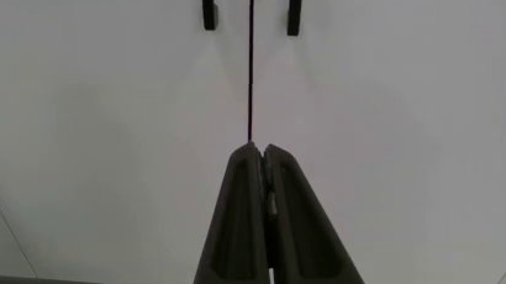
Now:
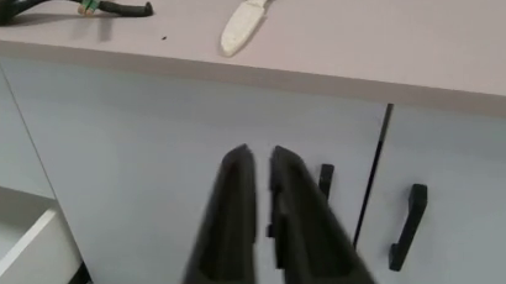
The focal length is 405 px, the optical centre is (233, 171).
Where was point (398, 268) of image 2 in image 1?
[295, 33]
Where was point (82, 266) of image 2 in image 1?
out of view
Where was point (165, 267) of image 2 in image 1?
[60, 127]
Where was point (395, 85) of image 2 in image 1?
out of view
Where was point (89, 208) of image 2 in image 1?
out of view
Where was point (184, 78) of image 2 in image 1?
out of view
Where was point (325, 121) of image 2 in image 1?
out of view
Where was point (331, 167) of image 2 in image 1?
out of view
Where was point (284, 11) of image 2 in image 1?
out of view
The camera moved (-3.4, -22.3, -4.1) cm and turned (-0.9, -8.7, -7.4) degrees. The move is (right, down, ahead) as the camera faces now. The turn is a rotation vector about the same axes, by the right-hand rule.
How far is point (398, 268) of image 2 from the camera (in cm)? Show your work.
Same point in image 1: (295, 33)
Lens distortion: small
Corrected for the turn = (295, 33) rotated by (0.9, 8.7, 7.4) degrees = (379, 34)
Shift in y = 34 - 268 = -234 px
Pixels from centre = 34 - 171 = -137 px
Depth = (focal length * move down - pixels from centre * move ahead) / shift = (405 * (-22.3) - (-137) * (-4.1)) / (-234) = (-9031.5 - 561.7) / (-234) = -9593.2 / (-234) = 41.0 cm
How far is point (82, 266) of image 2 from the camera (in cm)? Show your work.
Same point in image 1: out of view, so can't triangulate
Depth: about 67.0 cm
